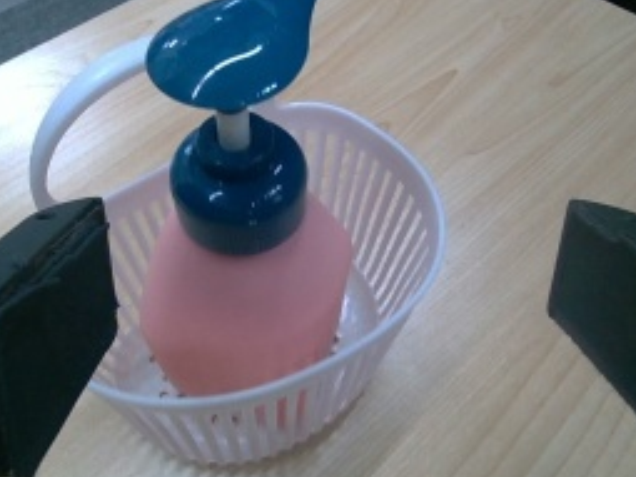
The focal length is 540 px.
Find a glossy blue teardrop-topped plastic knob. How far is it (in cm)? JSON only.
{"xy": [228, 53], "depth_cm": 10.8}
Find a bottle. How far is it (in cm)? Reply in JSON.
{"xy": [250, 263], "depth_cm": 14.9}
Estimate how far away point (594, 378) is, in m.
0.248
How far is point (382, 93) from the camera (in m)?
0.351
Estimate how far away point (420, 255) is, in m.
0.195
